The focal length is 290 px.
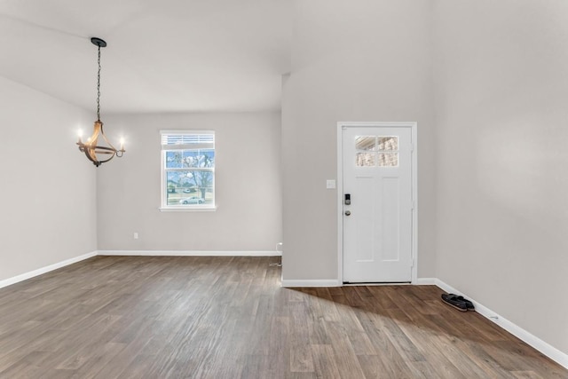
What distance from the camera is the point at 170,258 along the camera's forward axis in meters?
5.11

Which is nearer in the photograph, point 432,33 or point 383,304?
point 383,304

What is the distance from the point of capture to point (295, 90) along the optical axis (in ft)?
11.8

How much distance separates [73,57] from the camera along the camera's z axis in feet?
10.5

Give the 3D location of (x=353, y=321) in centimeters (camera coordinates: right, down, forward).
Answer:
(64, 121, 263)

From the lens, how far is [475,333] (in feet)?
7.89

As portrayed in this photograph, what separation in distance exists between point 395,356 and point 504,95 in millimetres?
2375

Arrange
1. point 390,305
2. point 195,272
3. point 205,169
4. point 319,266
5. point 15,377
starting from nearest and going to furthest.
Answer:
point 15,377 < point 390,305 < point 319,266 < point 195,272 < point 205,169

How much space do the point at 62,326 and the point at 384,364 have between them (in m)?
2.75

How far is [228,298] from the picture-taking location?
3.21 metres

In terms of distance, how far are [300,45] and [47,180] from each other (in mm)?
4190

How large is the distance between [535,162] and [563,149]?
23cm

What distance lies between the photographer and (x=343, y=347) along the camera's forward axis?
220 cm

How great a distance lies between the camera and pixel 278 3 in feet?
7.94

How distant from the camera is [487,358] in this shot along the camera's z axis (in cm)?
206

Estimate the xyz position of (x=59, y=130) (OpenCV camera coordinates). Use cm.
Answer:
(-355, -94, 454)

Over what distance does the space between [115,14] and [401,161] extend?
3.37 metres

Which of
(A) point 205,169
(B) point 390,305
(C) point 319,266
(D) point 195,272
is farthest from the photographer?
(A) point 205,169

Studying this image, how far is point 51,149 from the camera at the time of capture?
4398 millimetres

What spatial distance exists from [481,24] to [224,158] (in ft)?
13.6

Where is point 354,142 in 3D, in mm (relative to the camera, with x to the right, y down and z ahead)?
(897, -598, 3646)

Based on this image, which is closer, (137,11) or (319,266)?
(137,11)

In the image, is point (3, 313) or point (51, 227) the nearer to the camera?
point (3, 313)
